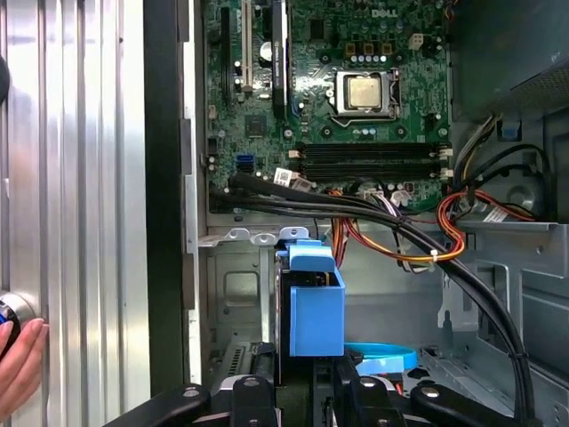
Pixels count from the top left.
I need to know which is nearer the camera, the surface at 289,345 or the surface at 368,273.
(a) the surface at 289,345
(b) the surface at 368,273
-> (a)
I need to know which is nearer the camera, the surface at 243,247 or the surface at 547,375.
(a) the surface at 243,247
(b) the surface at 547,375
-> (b)
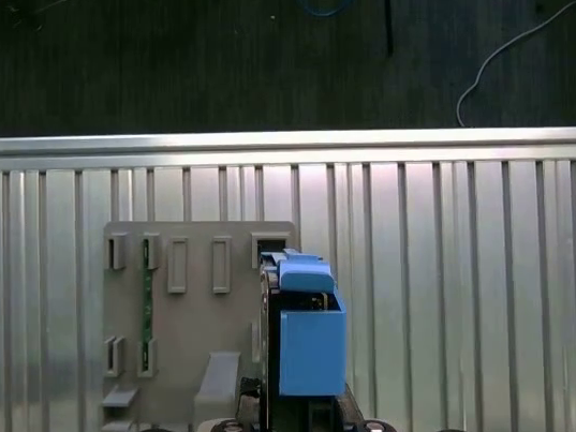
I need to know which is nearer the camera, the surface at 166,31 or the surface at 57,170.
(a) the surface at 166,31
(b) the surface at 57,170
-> (b)
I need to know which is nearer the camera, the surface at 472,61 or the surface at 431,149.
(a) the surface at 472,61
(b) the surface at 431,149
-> (b)
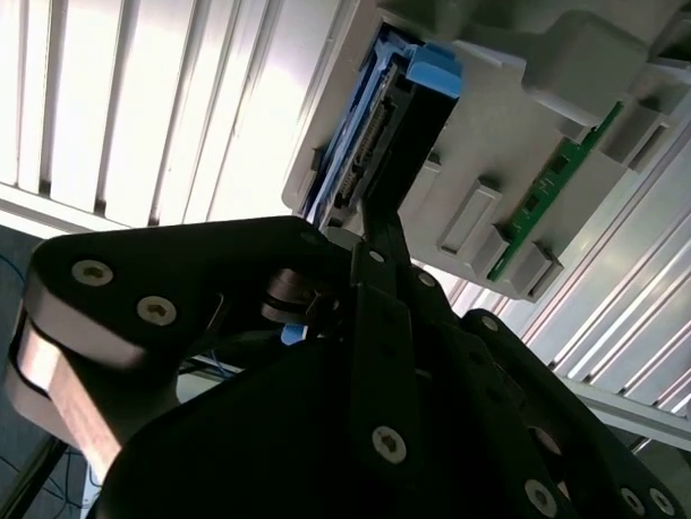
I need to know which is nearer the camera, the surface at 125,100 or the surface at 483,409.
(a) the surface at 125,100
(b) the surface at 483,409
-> (b)
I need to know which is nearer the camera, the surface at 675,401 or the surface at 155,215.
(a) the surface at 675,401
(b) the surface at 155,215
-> (b)
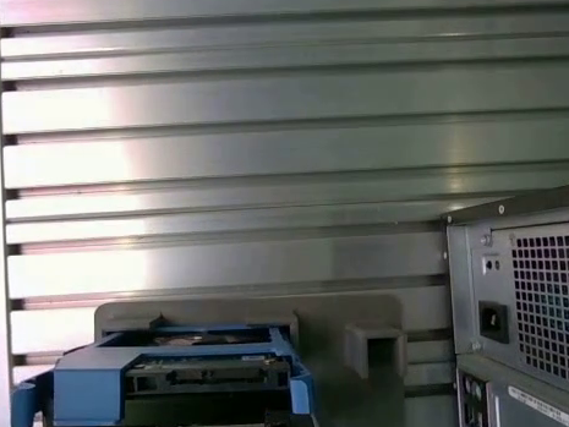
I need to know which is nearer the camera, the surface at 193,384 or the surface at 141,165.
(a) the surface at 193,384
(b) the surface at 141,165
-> (a)
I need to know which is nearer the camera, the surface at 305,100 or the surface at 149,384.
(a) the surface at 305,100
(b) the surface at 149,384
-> (b)
